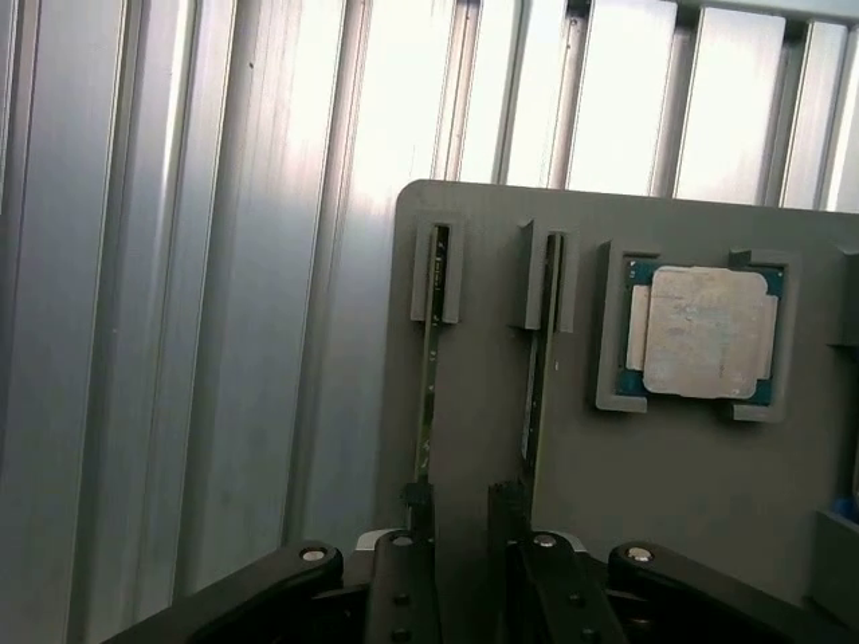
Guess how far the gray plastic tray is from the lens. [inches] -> 7.5 in
